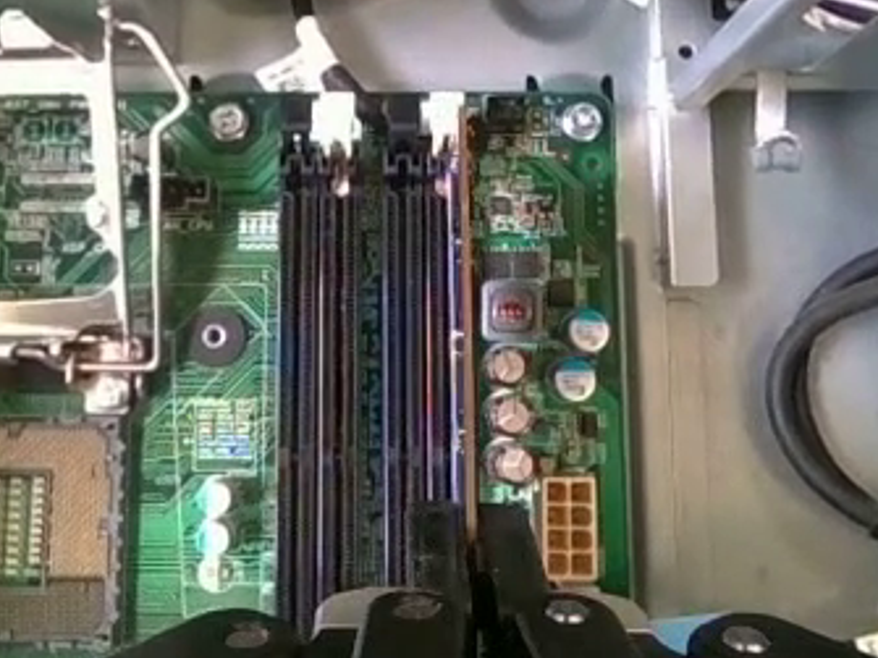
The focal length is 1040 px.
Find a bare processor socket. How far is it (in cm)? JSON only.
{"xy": [9, 515], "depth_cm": 19.9}
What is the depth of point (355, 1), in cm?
22.8
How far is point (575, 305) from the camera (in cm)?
20.6
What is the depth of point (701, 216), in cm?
21.6
